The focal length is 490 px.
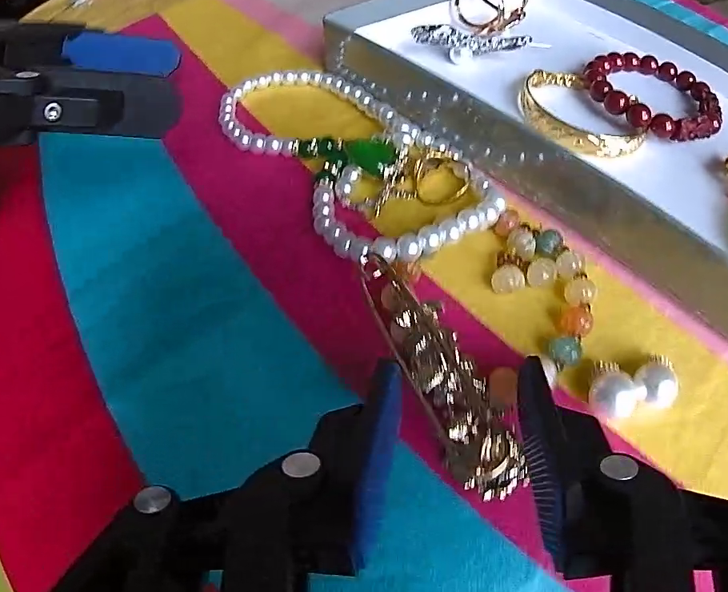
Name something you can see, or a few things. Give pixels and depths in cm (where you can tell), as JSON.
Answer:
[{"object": "green pendant", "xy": [366, 157], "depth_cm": 17.6}, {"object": "pastel bead bracelet", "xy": [575, 320]}, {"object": "gold hair clip", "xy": [446, 381], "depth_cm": 12.4}, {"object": "silver tray", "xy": [613, 213], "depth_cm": 13.7}, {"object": "pearl necklace", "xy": [262, 85]}]

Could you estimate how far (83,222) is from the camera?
0.181m

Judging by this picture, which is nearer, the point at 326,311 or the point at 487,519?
the point at 487,519

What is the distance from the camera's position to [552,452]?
3.16 inches

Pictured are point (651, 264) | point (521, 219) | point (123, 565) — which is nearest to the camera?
point (123, 565)

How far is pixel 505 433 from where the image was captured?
0.114 m

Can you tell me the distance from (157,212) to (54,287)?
0.170 feet

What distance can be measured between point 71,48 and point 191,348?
0.461 ft

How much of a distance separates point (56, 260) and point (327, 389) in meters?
0.126

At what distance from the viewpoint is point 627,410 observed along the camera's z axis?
112 millimetres

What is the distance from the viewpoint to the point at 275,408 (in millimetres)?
132

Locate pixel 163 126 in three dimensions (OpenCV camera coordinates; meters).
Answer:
(-0.061, -0.048, 0.131)

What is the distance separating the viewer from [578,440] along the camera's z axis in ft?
0.270

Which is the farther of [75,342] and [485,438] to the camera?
[75,342]

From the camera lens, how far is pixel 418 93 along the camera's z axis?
0.177 metres

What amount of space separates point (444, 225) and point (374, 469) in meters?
0.091

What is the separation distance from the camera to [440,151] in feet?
0.587

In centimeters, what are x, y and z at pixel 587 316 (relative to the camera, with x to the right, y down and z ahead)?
(6.6, 0.7, 13.5)
